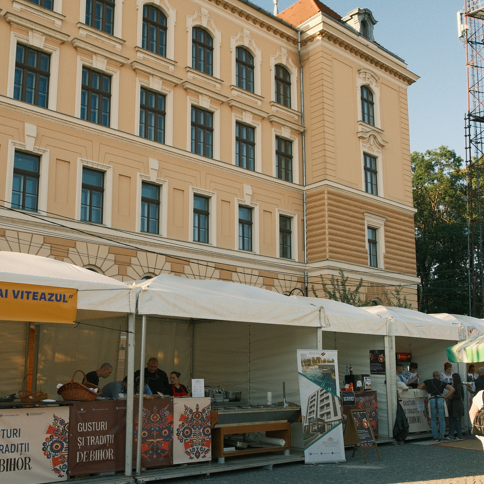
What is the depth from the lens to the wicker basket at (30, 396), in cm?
887.5
